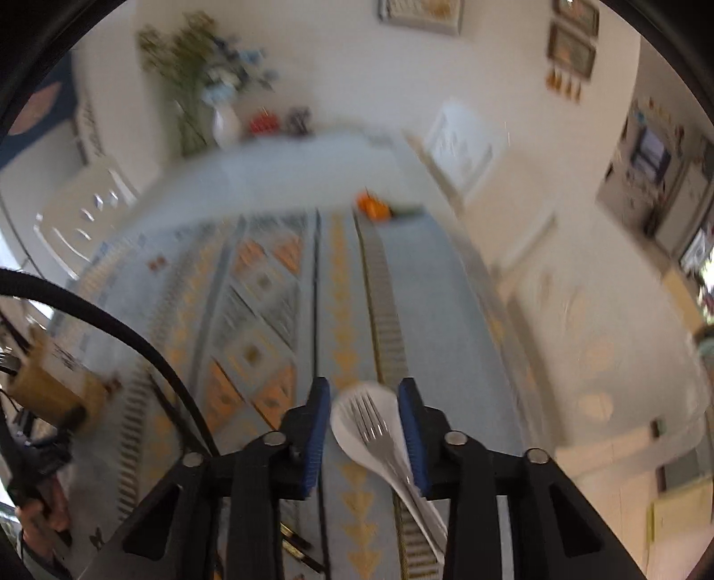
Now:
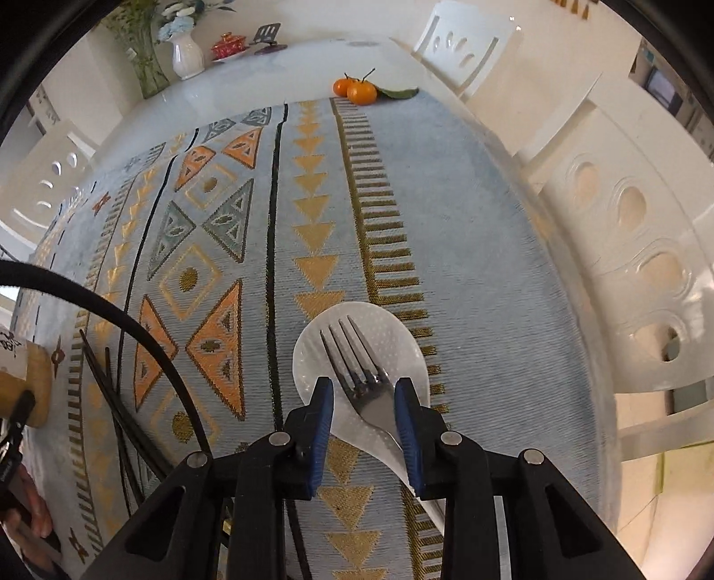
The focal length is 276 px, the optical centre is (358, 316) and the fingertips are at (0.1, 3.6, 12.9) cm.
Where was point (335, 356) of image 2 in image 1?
[357, 416]
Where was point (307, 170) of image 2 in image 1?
[338, 284]
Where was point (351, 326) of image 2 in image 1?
[367, 395]
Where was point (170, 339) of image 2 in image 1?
[238, 393]
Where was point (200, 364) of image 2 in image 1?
[263, 414]
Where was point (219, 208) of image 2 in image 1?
[273, 303]
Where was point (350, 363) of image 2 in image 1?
[365, 420]
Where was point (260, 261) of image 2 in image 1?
[307, 350]
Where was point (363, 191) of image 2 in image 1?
[377, 305]
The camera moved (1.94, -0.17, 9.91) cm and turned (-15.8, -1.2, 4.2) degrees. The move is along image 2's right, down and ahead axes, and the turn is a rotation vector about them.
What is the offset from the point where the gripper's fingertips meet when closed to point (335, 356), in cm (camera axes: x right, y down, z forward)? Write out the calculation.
Same point in image 1: (357, 416)
Lens distortion: small
Corrected for the turn = (357, 416) rotated by (15.8, 1.2, -4.2) degrees = (367, 336)
Disparity in x = 367 - 335 = 32 px
Pixels from centre = 367 - 358 = 9 px
Depth = (focal length * move right - pixels from centre * move ahead) / disparity = (276 * 1.94 - 9 * 9.91) / 32 = (535.44 - 89.19) / 32 = 446.25 / 32 = 13.9 cm
Right of the camera = (x - centre x) * depth / focal length = (335 - 358) * 13.9 / 276 = -1.2 cm
Down from the camera = (y - centre y) * depth / focal length = (356 - 316) * 13.9 / 276 = 2.0 cm
From the fingertips = (right, down, depth) - fingertips = (-1.2, 2.0, 13.9) - (0.1, 3.6, 12.9) = (-1.3, -1.6, 1.0) cm
Would the fingertips close on that exact spot? maybe
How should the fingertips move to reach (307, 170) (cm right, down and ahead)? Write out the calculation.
Same point in image 1: (338, 284)
Lens distortion: too large to triangulate
Depth by eye ~ 20.1 cm
Right of the camera ~ -4.2 cm
Down from the camera ~ -12.1 cm
From the fingertips = (right, down, depth) - fingertips = (-4.2, -12.1, 20.1) - (0.1, 3.6, 12.9) = (-4.3, -15.7, 7.2) cm
Would the fingertips close on that exact spot? no
